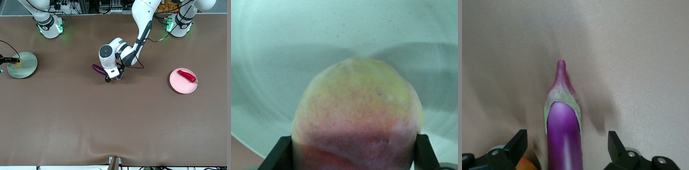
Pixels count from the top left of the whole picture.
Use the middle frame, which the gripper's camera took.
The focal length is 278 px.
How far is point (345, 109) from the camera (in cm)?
13.0
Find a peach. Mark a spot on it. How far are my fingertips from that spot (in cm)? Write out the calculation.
Where the fingertips would meet: at (354, 158), depth ≈ 16.4 cm
Peach: at (357, 128), depth ≈ 12.8 cm
Ahead = object depth − fingertip depth = 12.8 − 16.4 = -3.6 cm
Right of the fingertips ≈ 0.4 cm
Down from the fingertips ≈ -2.7 cm
Straight-line distance = √(ahead² + right² + down²) = √((-3.6)² + 0.4² + (-2.7)²) = 4.5 cm
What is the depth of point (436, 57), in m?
0.178
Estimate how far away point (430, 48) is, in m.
0.176
